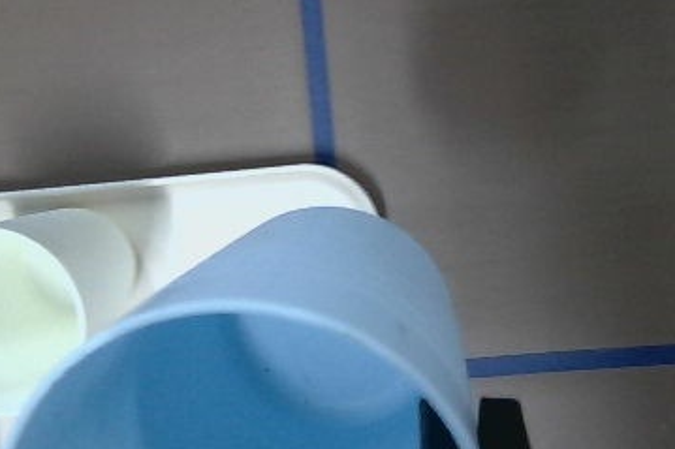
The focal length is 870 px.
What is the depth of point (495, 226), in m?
0.41
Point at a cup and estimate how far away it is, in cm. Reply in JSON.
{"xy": [252, 397], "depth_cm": 19.6}
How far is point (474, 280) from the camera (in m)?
0.41
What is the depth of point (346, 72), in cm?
40.4
